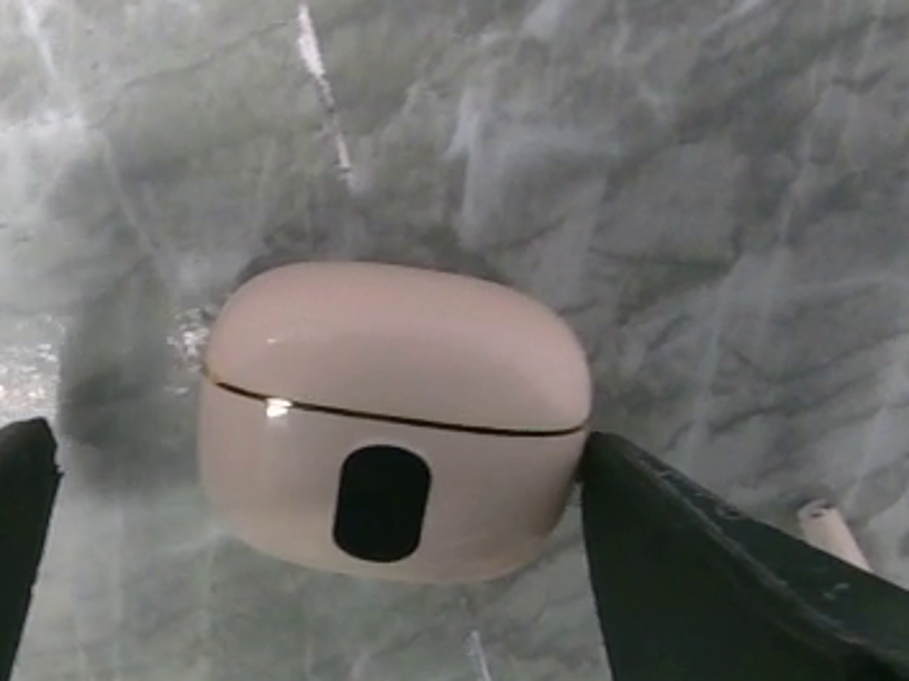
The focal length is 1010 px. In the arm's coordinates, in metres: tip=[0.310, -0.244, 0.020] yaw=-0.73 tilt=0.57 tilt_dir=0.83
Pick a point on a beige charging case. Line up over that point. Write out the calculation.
Beige charging case: pixel (391, 412)
Where the gripper would land: (316, 449)
Offset right in the image: about 0.011 m
Offset up in the image: about 0.014 m
Image right, in the arm's axes = (cos(yaw), sin(yaw)) = (cos(-0.73), sin(-0.73)) = (0.745, -0.667)
Image up, in the arm's axes = (-sin(yaw), cos(yaw)) = (0.667, 0.745)
Move = offset right * image right + offset up * image up = 0.011 * (0.745, -0.667) + 0.014 * (0.667, 0.745) = (0.018, 0.003) m
Target = tip + move = (0.310, -0.244) + (0.018, 0.003) = (0.328, -0.241) m
Length of the move = sqrt(0.018^2 + 0.003^2) = 0.018 m
Lined up before moving (within 0.02 m)? 0.018 < 0.02, so yes
